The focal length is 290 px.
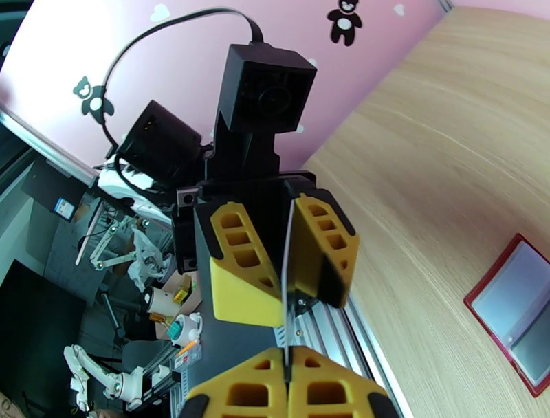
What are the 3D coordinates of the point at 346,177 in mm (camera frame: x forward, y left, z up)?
(545, -116, 75)

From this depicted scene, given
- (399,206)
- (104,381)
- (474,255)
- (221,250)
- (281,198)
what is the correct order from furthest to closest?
(104,381), (399,206), (474,255), (281,198), (221,250)

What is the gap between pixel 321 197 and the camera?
0.173 m

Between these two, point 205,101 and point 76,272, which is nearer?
point 205,101

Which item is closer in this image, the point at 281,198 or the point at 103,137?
the point at 281,198

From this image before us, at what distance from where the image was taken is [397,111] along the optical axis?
0.520 metres

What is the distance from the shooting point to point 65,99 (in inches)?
20.11

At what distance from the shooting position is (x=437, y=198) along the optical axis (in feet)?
1.201

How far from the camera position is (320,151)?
26.23 inches

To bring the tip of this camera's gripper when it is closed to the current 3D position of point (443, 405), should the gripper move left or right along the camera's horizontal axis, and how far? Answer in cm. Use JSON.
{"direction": "right", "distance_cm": 16.5}

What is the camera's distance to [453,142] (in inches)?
15.04

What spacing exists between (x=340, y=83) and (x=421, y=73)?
0.713 feet

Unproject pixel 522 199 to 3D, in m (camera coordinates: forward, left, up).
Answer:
(0.256, -0.287, 0.021)

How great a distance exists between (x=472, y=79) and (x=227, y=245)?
1.704 feet

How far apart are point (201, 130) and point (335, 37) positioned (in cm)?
40.3

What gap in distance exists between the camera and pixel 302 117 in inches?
27.71

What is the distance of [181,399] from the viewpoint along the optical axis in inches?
22.94

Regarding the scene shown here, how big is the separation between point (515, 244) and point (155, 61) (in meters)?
0.744

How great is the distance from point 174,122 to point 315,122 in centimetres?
55.2

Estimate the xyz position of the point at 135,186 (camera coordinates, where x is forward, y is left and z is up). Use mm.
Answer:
(322, 187, 37)

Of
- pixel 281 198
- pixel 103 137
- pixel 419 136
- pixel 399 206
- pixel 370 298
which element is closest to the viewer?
pixel 281 198

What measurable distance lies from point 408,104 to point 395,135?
8.3 cm

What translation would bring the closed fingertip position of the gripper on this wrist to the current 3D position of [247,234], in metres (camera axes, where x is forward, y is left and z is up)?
(0.047, 0.021, 0.040)

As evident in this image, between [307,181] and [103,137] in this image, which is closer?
[307,181]

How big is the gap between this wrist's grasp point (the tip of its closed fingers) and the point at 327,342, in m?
0.331

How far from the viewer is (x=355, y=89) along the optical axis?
677mm

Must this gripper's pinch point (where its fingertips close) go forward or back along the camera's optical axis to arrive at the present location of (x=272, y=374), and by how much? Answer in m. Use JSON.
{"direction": "back", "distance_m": 0.018}
